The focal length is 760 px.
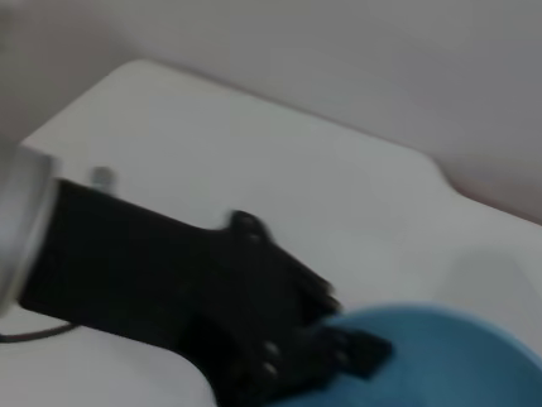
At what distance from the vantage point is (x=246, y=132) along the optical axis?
59.1 centimetres

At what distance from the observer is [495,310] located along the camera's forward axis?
1.407 ft

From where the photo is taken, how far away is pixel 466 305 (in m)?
0.438

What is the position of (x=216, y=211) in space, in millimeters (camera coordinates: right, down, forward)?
(-38, 6, 545)

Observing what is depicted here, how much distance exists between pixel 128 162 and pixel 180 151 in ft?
0.145

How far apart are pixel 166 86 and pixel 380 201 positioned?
0.255m

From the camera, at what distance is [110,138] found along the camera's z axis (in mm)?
648

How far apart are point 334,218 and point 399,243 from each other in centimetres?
5.1

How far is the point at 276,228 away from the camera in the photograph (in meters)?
0.517

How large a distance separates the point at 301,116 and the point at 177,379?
0.225 meters

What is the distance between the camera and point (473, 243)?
463 mm

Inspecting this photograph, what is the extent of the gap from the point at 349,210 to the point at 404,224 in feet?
0.133

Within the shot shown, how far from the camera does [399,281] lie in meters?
0.458

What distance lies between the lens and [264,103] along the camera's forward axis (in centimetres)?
60.5

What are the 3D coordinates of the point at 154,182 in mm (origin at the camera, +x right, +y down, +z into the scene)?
(-88, -16, 588)

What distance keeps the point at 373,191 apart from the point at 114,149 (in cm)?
23.4

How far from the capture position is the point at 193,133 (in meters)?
0.615

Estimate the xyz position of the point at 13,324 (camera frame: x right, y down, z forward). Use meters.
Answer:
(-0.175, 0.083, 0.534)
